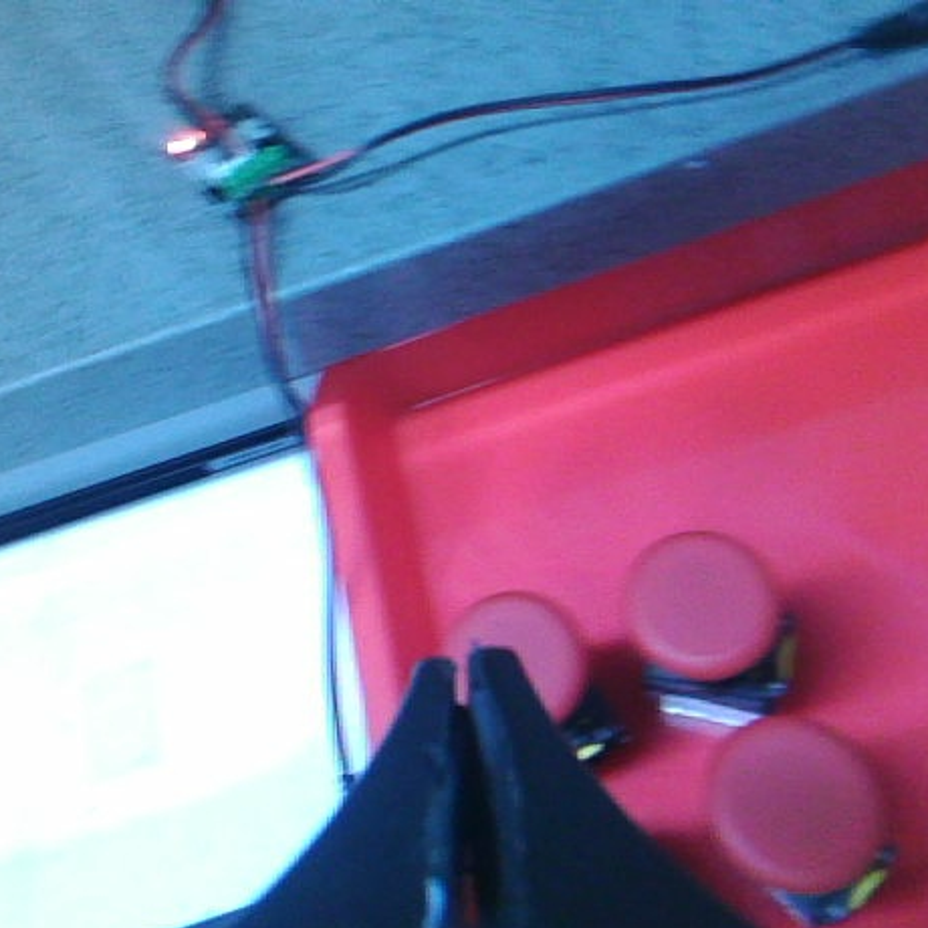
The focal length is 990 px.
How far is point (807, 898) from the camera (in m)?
0.23
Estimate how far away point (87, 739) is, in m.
0.36
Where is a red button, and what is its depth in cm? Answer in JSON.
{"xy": [797, 805], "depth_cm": 21.8}
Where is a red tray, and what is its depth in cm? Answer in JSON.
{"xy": [892, 418], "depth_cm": 33.2}
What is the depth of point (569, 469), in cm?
35.6
